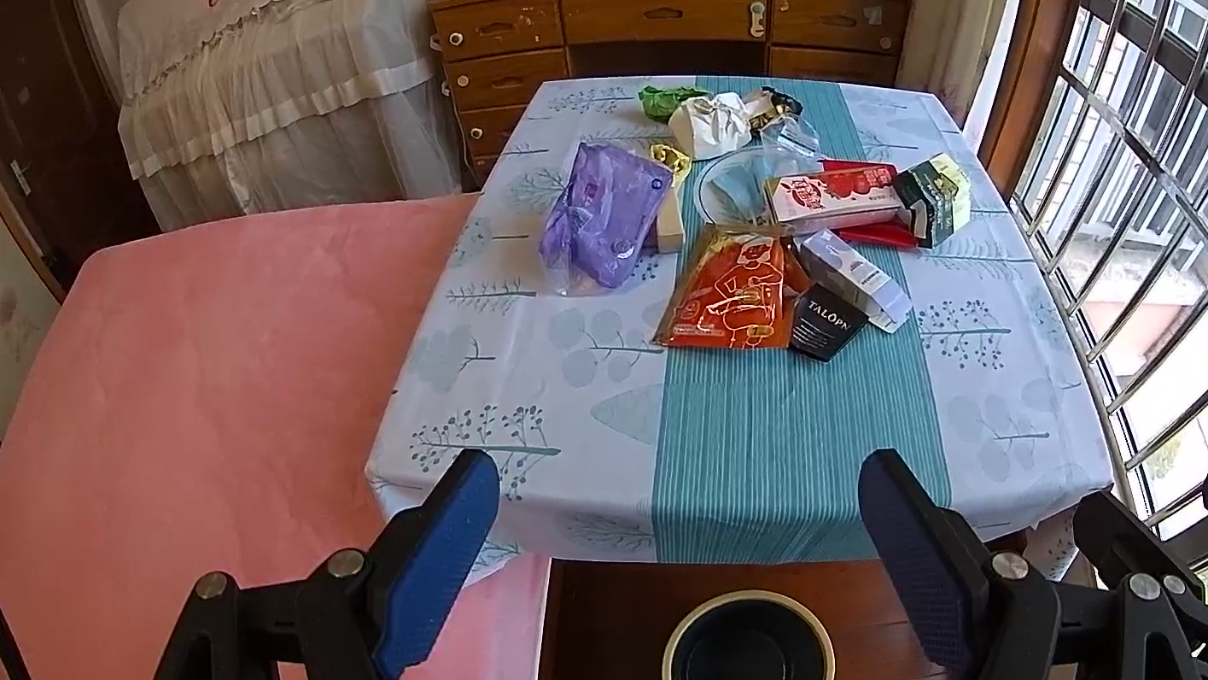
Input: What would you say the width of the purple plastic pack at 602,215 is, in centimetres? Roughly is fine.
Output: 9 cm wide.
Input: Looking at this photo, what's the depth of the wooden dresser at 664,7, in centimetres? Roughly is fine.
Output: Depth: 108 cm.
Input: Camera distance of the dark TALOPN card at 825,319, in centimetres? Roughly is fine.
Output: Close to 45 cm.
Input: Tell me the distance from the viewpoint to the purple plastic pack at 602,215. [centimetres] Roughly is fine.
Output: Estimated at 48 cm.
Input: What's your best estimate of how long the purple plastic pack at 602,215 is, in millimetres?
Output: close to 152 mm
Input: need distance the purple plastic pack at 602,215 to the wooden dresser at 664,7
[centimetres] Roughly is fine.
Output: ~87 cm
